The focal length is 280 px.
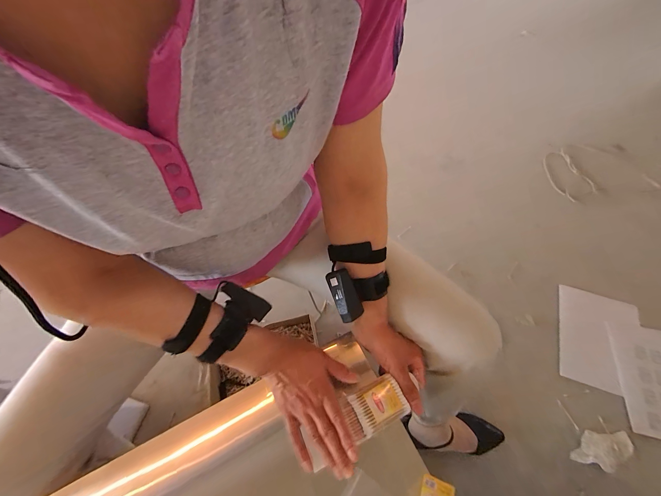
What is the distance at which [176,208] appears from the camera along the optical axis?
0.225m

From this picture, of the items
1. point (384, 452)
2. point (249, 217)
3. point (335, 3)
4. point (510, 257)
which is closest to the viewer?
point (335, 3)

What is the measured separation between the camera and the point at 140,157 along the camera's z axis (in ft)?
0.628

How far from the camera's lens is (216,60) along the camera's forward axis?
0.537 feet

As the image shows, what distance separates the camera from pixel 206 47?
15.8cm

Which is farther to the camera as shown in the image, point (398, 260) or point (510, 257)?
point (510, 257)

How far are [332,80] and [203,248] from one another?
24.6cm

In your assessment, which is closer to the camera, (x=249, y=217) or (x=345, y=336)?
(x=249, y=217)

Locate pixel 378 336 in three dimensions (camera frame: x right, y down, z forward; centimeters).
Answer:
(7.3, 13.4, 42.4)

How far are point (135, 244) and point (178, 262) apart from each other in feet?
0.408

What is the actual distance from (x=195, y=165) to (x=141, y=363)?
0.440 m

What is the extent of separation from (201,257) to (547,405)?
969 mm

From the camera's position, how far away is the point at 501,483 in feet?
2.488

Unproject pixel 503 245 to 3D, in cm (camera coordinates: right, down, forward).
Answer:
(75.1, -0.9, 121.3)

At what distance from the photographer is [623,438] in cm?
70.4

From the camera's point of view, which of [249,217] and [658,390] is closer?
[249,217]

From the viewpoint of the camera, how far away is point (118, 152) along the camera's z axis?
181 mm

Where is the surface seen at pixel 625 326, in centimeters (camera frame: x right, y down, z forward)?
(92.9, 24.8, 88.3)

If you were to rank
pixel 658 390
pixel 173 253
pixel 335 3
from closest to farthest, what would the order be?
pixel 335 3
pixel 173 253
pixel 658 390

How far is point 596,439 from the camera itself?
70.9cm

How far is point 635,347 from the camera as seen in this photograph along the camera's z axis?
33.72 inches

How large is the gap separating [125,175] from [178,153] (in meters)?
0.038

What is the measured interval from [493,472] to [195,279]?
0.946 metres
